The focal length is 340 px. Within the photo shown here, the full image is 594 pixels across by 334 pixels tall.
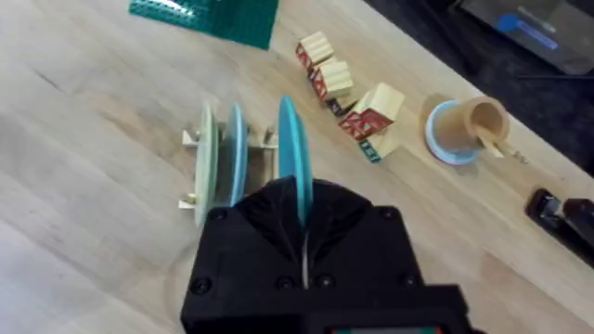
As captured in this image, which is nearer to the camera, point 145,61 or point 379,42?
point 145,61

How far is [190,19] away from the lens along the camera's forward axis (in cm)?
39.4

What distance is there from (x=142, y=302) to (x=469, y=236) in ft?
1.25

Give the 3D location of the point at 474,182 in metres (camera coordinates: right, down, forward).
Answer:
(0.223, 0.027, 0.437)

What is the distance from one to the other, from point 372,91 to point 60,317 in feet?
1.24

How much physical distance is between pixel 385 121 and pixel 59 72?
0.34m

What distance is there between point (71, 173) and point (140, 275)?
127 mm

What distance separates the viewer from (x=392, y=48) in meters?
0.44

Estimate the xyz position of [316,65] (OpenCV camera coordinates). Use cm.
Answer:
(1.7, -11.1, 39.1)

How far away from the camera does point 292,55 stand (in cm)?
41.5

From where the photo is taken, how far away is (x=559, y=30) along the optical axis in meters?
1.46

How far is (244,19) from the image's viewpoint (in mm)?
406

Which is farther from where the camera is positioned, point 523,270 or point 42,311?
point 523,270

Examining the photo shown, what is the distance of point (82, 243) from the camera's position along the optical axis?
0.34 meters

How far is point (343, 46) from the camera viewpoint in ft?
1.41

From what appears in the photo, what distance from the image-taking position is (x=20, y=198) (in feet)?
1.10

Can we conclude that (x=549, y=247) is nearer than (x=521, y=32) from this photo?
Yes

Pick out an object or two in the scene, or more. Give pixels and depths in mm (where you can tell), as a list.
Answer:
- cream plate [206,161]
- teal plate [292,158]
- light-blue plate [237,153]: 268 mm
- wooden blocks [357,107]: 359 mm
